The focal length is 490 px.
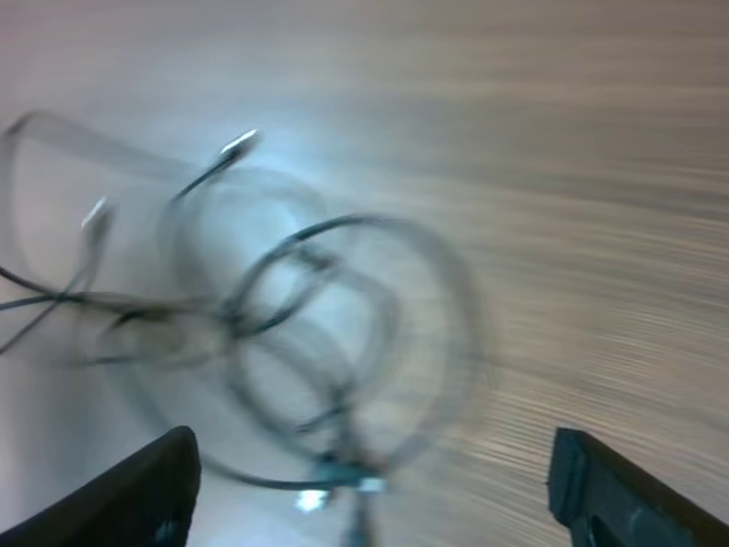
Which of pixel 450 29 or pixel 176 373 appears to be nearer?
pixel 450 29

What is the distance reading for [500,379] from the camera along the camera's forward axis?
10.77 inches

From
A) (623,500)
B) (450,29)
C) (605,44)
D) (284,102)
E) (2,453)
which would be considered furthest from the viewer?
(2,453)

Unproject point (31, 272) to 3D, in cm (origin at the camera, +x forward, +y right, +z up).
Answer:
(44.6, -29.7, 0.1)

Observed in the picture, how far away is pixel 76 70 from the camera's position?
46.5cm

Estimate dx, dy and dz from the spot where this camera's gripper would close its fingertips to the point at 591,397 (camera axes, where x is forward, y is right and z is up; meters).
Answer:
(0.159, 0.116, -0.030)

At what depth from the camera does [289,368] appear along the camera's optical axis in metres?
0.328

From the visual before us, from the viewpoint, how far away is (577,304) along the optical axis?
0.263 meters

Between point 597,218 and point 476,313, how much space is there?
0.280ft

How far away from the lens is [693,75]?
25.7 cm

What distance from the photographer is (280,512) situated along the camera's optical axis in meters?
0.315

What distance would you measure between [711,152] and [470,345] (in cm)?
16.3

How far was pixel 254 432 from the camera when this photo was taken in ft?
1.088

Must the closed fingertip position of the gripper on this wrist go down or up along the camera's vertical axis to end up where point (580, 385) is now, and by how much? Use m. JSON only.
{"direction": "down", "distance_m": 0.025}

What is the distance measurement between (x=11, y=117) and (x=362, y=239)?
0.410 meters

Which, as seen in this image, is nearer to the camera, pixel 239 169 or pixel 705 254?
pixel 705 254

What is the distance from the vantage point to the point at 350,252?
323 millimetres

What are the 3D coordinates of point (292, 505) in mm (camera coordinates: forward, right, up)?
(313, -45, -147)

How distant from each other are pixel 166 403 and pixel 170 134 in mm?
212

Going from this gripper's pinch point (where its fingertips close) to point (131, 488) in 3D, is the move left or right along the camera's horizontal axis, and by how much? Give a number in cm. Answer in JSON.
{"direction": "left", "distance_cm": 3.6}

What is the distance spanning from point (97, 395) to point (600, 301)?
0.370 metres

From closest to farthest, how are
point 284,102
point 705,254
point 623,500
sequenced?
1. point 623,500
2. point 705,254
3. point 284,102

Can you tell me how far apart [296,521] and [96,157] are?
13.57 inches

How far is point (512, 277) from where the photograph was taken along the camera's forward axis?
0.280 meters

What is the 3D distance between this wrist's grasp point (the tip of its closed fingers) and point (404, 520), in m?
0.218

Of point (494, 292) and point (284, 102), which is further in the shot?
point (284, 102)

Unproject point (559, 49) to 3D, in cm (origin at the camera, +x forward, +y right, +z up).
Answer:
(28.8, 11.7, 13.4)
